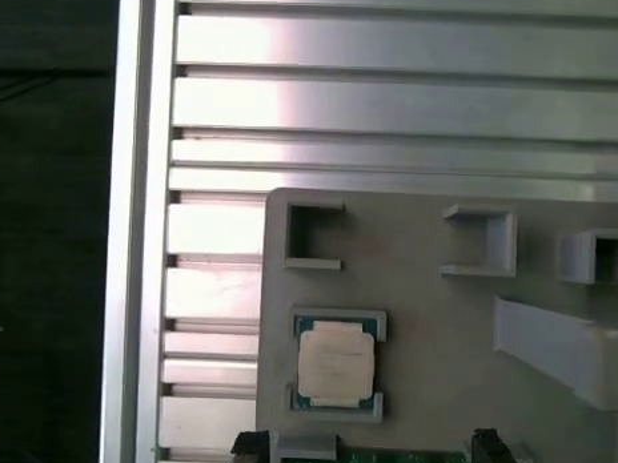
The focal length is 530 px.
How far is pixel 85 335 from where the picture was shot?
1181 millimetres

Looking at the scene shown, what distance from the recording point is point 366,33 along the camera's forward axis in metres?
0.333

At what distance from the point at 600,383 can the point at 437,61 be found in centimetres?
22.3

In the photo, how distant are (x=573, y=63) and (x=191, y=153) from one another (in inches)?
9.73

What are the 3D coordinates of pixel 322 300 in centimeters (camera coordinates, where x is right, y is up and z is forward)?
(0.9, -4.1, 32.0)

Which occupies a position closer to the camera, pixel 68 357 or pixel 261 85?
pixel 261 85

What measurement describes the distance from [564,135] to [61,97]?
116.8 cm

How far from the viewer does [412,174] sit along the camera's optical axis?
32.8 cm

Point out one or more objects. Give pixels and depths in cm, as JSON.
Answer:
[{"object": "grey plastic tray", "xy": [441, 330], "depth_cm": 31.5}, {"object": "flat silver-grey square cpu", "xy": [337, 362], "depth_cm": 30.3}]

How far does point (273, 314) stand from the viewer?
0.321 metres

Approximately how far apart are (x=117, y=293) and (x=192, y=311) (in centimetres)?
4.8

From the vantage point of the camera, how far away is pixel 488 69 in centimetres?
32.7

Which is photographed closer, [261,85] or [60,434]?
[261,85]

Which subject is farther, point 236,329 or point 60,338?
point 60,338

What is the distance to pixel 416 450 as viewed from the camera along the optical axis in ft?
1.026

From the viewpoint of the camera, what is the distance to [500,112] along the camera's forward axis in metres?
0.326

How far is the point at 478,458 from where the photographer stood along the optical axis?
0.448 ft

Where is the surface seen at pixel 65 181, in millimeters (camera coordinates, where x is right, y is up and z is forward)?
(-542, 111, 1208)
